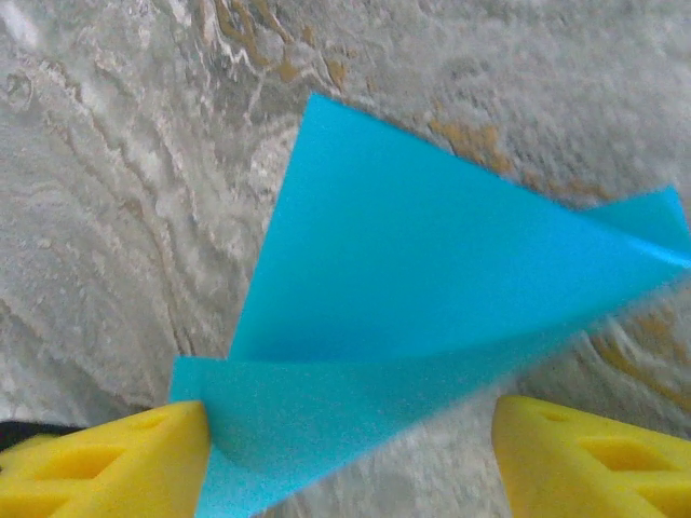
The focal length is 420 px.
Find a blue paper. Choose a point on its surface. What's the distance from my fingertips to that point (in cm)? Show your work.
Where the fingertips would meet: pixel (351, 419), depth ≈ 9.3 cm
Blue paper: pixel (416, 277), depth ≈ 9.6 cm
Forward = object depth − fingertip depth = 9.6 − 9.3 = 0.3 cm
Right of the fingertips ≈ 1.5 cm
Down from the fingertips ≈ -3.1 cm
Distance = √(forward² + right² + down²) = √(0.3² + 1.5² + (-3.1)²) = 3.5 cm
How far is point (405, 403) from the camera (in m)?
0.099
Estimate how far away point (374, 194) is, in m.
0.100
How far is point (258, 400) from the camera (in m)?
0.098
